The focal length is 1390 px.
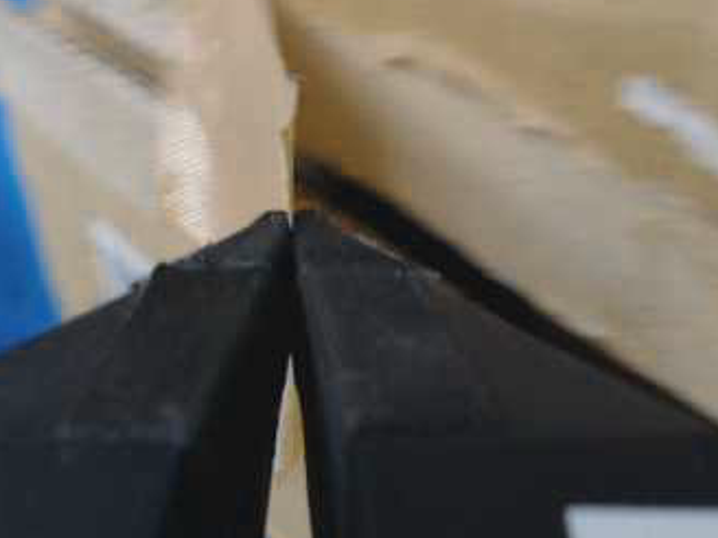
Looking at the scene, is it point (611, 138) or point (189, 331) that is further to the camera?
point (611, 138)

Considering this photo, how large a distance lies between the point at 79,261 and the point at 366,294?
0.182m

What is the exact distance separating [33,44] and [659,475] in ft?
0.672

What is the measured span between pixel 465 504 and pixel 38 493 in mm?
22

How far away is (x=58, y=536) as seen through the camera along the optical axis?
0.223ft

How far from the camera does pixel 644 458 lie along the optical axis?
0.249ft

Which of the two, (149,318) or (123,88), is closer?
(149,318)

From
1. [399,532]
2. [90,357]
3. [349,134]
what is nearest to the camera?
[399,532]

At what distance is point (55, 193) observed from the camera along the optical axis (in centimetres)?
28.5

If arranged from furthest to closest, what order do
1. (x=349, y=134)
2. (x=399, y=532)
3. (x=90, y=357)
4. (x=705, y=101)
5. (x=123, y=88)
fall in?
(x=123, y=88), (x=349, y=134), (x=705, y=101), (x=90, y=357), (x=399, y=532)

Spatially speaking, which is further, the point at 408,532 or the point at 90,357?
the point at 90,357

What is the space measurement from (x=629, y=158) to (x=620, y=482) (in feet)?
0.252

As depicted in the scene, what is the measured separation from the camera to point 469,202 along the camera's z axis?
0.559 ft

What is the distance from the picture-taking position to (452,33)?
164 mm

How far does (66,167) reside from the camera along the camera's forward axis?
273 millimetres

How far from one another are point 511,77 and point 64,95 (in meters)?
0.124

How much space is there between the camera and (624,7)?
5.55 inches

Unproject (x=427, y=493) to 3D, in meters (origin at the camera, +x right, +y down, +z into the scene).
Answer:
(0.004, 0.012, 0.073)

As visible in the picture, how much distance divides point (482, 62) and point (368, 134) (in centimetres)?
2.7

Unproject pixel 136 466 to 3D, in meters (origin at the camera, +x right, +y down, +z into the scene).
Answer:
(-0.012, 0.010, 0.073)

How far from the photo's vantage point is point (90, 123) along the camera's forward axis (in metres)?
0.254

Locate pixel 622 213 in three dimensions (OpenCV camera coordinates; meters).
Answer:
(0.028, -0.006, 0.149)

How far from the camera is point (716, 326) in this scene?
14.3 cm
